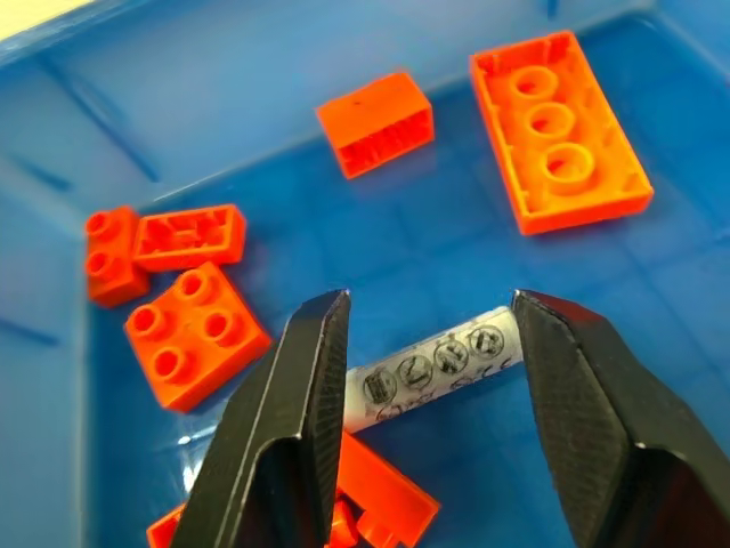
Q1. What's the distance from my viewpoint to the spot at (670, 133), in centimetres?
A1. 13.8 cm

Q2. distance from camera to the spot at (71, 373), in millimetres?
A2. 141 mm

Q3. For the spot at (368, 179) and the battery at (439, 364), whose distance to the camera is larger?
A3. the spot at (368, 179)

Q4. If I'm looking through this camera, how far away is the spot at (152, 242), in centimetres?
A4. 15.1 cm

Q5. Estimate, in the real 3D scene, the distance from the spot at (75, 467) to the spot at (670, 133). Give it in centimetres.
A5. 20.5 cm

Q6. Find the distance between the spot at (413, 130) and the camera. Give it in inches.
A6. 5.9 in

